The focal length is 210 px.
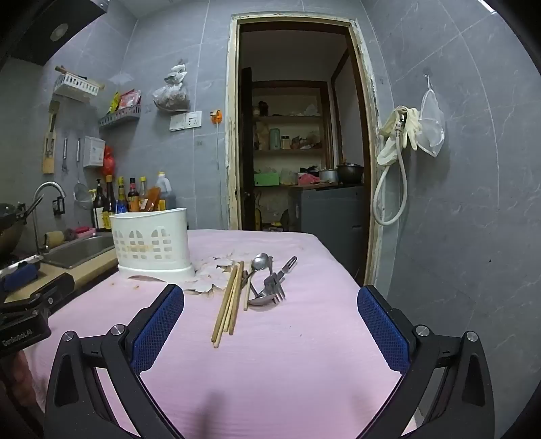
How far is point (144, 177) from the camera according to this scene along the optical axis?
90.5 cm

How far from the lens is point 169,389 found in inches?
4.80

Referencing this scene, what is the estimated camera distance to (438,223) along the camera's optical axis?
0.600 m

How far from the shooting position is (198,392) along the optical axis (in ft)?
0.412

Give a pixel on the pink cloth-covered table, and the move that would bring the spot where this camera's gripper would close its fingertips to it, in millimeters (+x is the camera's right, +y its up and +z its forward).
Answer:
(287, 355), offset (18, -92, 48)

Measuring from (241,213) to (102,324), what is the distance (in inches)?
33.65

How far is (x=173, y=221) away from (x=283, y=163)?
2.000 m

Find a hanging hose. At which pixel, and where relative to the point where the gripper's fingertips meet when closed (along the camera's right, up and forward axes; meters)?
[404,189], offset (0.604, 0.197, 0.639)

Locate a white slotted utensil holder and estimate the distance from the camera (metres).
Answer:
(150,241), 0.328 metres

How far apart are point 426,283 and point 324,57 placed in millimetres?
1998

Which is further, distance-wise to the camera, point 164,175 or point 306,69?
point 306,69

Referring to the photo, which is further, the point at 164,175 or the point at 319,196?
the point at 319,196

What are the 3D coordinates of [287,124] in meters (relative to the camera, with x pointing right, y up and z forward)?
(0.210, 1.119, 2.114)

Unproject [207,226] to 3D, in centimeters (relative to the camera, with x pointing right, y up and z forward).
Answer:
(-29.3, -0.6, 97.4)

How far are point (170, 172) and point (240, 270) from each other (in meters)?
0.773

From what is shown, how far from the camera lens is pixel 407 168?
78.8 centimetres

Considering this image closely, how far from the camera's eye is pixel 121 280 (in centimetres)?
33.5

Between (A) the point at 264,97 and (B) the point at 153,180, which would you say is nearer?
(B) the point at 153,180

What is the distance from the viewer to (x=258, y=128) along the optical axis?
2.064 m

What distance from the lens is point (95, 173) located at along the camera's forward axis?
80.0 centimetres
